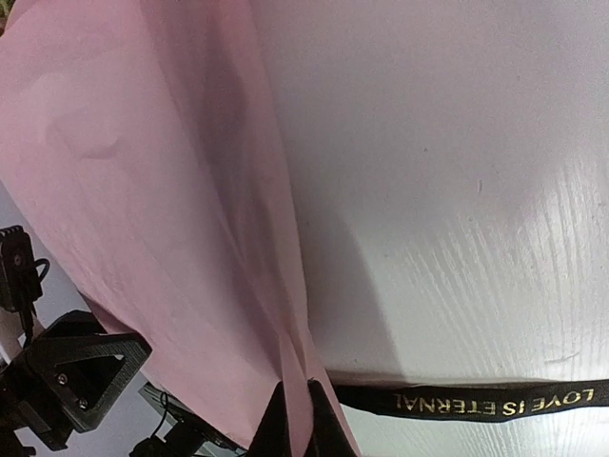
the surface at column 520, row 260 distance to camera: 10.1cm
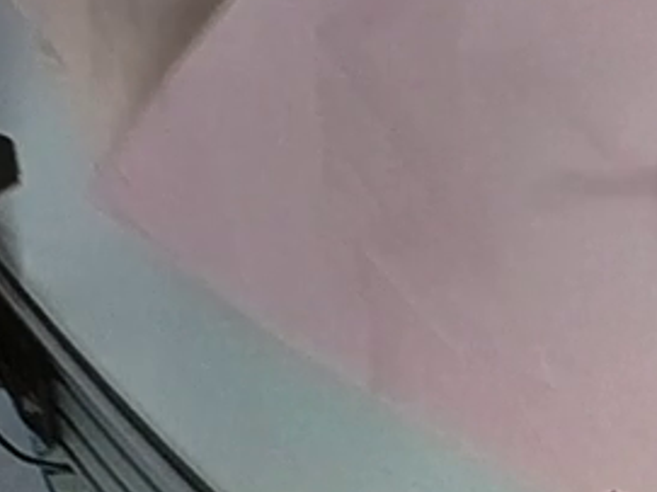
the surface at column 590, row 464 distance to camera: 22.7cm
